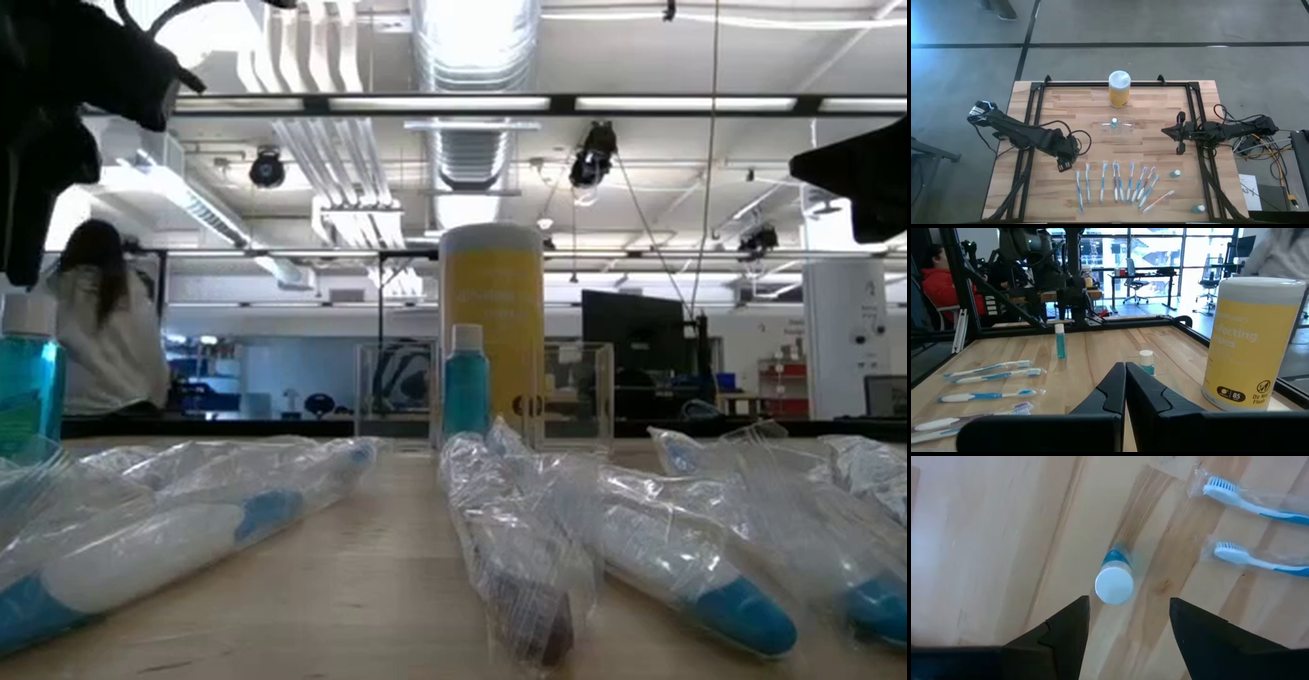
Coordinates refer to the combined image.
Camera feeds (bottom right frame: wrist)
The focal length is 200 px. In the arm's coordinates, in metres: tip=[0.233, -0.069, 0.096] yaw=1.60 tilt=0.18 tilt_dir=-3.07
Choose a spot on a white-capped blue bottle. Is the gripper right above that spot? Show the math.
White-capped blue bottle: at (1114, 582)
Spot straight below the gripper: (1129, 600)
Gap right in the picture ≈ -0.009 m
Gap up in the picture ≈ 0.011 m
Picture right, in the arm's axes = (cos(yaw), sin(yaw)) = (cos(1.60), sin(1.60)) = (-0.029, 1.000)
Picture up, in the arm's axes = (-sin(yaw), cos(yaw)) = (-1.000, -0.029)
Move = gap right * picture right + gap up * picture up = -0.009 * (-0.029, 1.000) + 0.011 * (-1.000, -0.029) = (-0.011, -0.009) m
Goal = tip + move = (0.233, -0.069) + (-0.011, -0.009) = (0.222, -0.078) m
Length of the move = sqrt((-0.011)^2 + (-0.009)^2) = 0.014 m
Lined up (within 0.02 m)? 0.014 < 0.02, so yes
